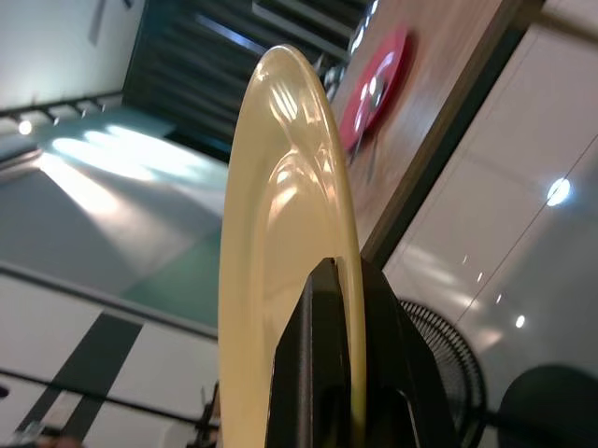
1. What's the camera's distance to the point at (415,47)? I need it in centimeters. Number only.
46.2
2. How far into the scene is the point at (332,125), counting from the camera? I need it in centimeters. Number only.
9.0
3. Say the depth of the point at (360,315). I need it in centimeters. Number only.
7.0
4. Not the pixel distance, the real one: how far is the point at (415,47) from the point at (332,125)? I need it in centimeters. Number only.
43.9
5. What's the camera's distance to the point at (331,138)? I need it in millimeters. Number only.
89
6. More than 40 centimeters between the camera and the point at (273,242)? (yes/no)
no
